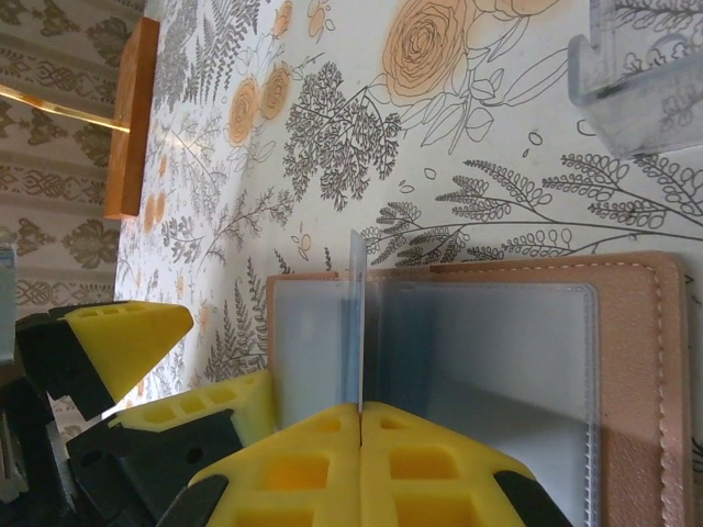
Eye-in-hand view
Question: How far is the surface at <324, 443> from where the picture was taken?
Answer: It's roughly 7.3 cm from the lens.

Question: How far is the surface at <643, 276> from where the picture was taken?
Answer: It's roughly 8.1 cm from the lens.

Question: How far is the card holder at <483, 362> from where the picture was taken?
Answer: It's roughly 10.7 cm from the lens.

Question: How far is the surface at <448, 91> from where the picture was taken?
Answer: It's roughly 13.0 cm from the lens.

